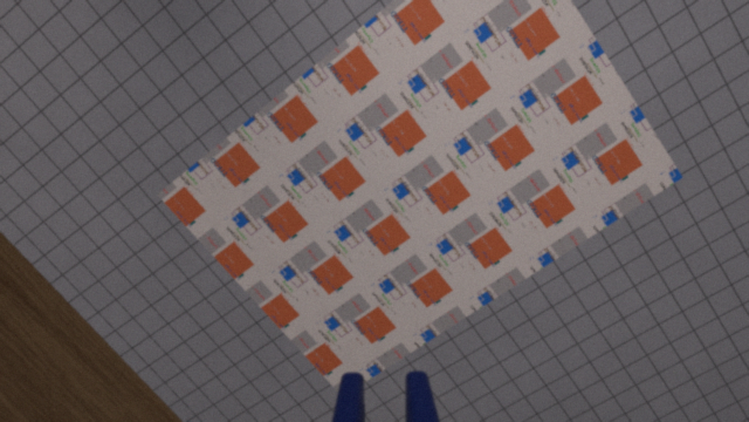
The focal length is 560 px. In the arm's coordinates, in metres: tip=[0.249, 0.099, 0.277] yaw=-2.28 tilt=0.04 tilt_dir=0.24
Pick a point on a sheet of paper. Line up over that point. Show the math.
Sheet of paper: pixel (421, 175)
Where the gripper would land: (390, 160)
Offset right in the picture ≈ 0.021 m
Offset up in the picture ≈ -0.011 m
Picture right, in the arm's axes = (cos(yaw), sin(yaw)) = (cos(-2.28), sin(-2.28)) = (-0.651, -0.759)
Picture up, in the arm's axes = (-sin(yaw), cos(yaw)) = (0.759, -0.651)
Move = offset right × picture right + offset up × picture up = 0.021 × (-0.651, -0.759) + (-0.011) × (0.759, -0.651) = (-0.022, -0.009) m
Target = tip + move = (0.249, 0.099) + (-0.022, -0.009) = (0.227, 0.090) m
Distance to move = √((-0.022)² + (-0.009)²) = 0.024 m
Already lined up (within 0.02 m)? 0.024 ≥ 0.02, so no
